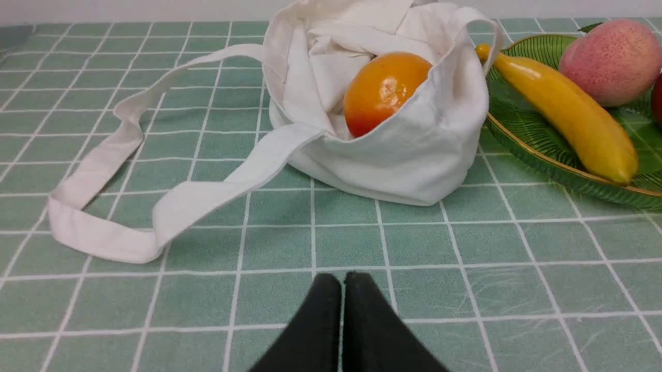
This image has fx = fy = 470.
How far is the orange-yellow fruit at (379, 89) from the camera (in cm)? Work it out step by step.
Actual size ≈ 7.1 cm
Opposite edges: (347, 124), (413, 54)
Size in pixels = √((413 - 347)² + (124 - 54)²) = 96 px
Distance = focal length · actual size / size in pixels = 470 · 7.1 / 96 = 34.8 cm
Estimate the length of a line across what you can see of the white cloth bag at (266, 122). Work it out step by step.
Actual size ≈ 30.9 cm
Opposite edges: (83, 159), (485, 78)
Size in pixels = √((485 - 83)² + (159 - 78)²) = 410 px
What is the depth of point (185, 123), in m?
0.417
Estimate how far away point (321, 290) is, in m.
0.104
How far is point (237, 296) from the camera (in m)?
0.282
